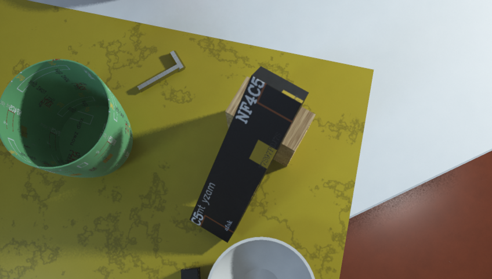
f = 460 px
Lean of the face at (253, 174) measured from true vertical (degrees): 43
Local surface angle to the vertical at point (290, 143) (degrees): 90
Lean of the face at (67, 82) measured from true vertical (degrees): 3
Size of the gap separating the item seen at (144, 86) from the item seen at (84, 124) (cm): 3.1
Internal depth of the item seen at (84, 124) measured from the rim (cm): 11.1
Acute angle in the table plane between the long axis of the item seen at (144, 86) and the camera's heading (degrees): 59
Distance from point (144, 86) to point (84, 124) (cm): 7.6
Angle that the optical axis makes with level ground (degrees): 78
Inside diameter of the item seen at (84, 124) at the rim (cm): 9.4
